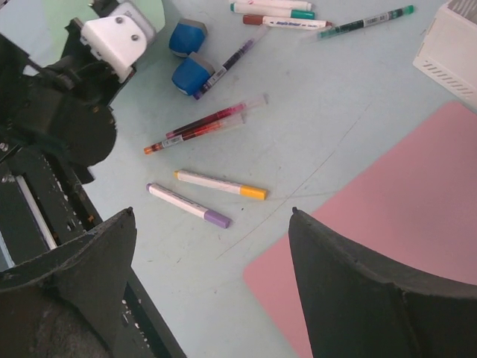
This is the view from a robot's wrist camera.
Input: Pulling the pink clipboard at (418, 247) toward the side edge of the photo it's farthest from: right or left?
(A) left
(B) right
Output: (A)
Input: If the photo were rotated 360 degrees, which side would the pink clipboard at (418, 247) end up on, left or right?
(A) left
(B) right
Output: (B)
